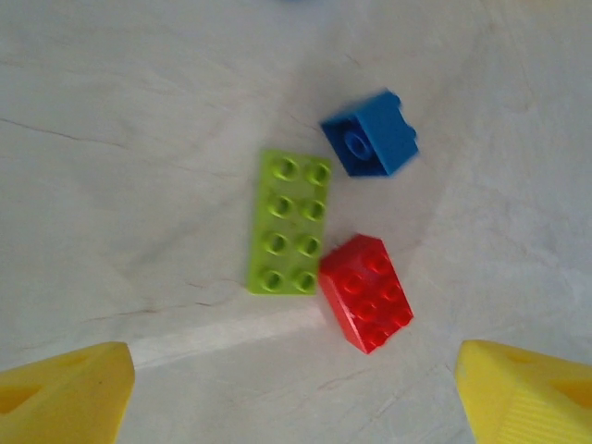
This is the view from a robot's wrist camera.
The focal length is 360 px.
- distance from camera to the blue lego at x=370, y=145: 6.1 inches
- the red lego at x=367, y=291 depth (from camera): 6.5 inches
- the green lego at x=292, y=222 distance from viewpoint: 6.3 inches
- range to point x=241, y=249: 6.4 inches
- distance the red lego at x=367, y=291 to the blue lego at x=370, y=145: 2.6 inches
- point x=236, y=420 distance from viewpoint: 6.7 inches
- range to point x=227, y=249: 6.3 inches
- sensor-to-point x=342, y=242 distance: 7.2 inches
